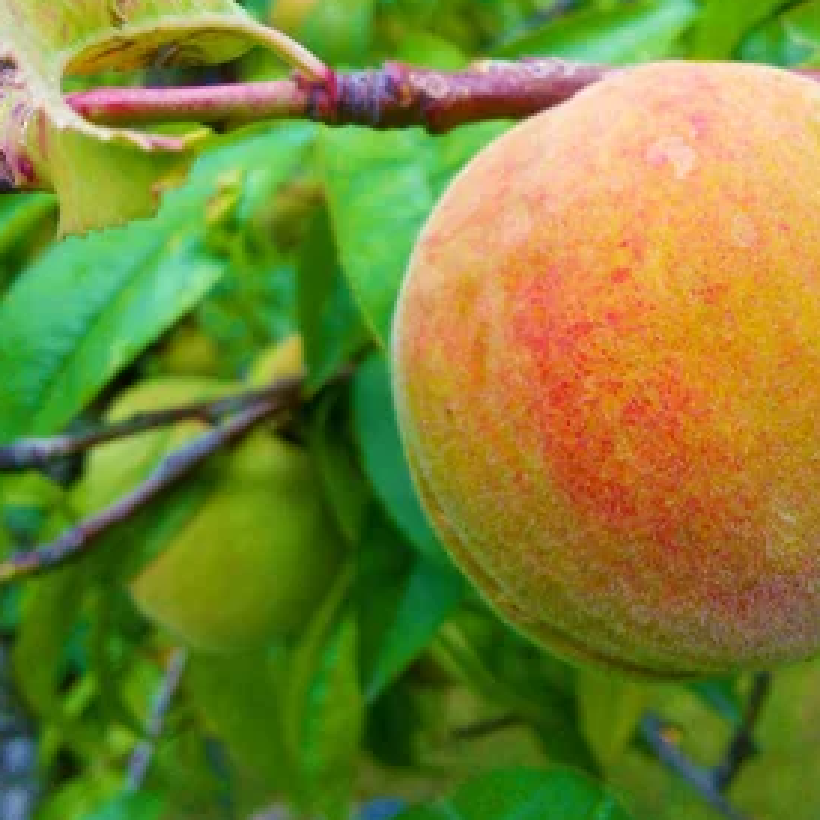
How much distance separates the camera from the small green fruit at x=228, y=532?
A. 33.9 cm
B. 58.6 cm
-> A
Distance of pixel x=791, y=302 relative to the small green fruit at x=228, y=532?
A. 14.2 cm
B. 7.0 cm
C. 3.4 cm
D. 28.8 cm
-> A
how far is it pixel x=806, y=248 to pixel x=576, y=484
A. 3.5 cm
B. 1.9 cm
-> A
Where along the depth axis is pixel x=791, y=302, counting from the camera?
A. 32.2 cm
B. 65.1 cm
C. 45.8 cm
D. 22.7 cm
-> D
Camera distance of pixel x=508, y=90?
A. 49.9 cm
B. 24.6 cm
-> B
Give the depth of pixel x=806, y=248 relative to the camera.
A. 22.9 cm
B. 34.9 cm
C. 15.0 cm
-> A
